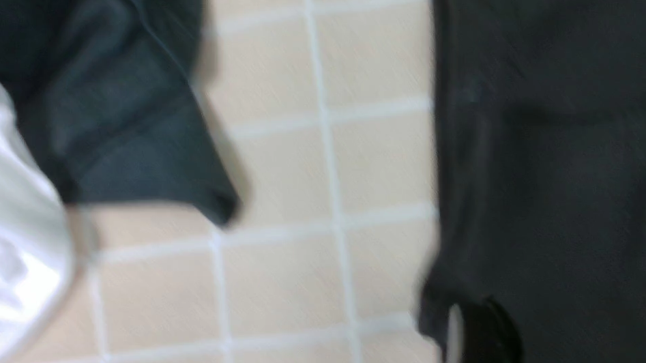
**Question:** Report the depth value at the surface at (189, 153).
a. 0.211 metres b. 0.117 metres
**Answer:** a

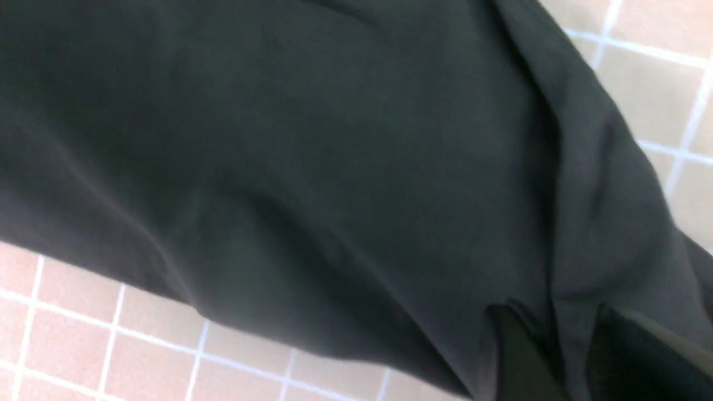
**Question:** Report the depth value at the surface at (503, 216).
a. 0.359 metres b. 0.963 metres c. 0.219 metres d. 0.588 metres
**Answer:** c

